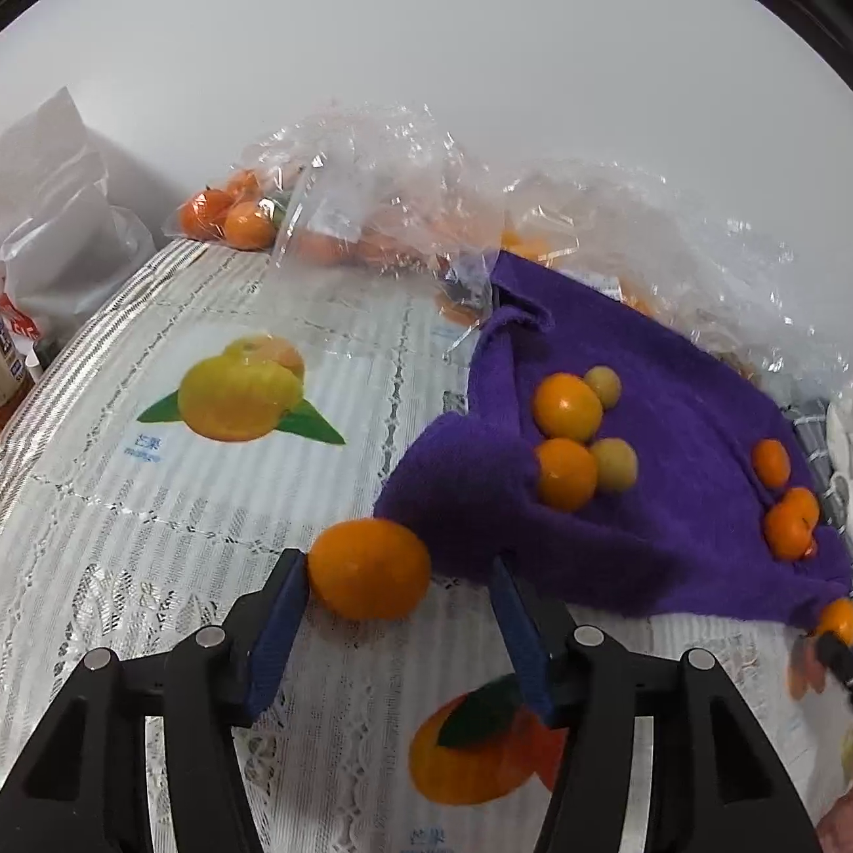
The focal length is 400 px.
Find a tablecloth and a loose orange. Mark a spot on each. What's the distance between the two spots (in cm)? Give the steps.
Tablecloth: pixel (144, 525), depth: about 12.0 cm
Loose orange: pixel (370, 568), depth: about 10.9 cm
Offset across the image: about 8.2 cm
Depth offset = 12.0 - 10.9 = 1.1 cm
Straight-line distance = sqrt(offset across the image^2 + depth offset^2) = sqrt(8.2^2 + 1.1^2) = 8.3 cm
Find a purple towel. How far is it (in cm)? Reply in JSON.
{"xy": [668, 460], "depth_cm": 20.5}
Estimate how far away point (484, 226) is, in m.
0.23
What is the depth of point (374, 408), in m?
0.18
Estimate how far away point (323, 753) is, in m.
0.09
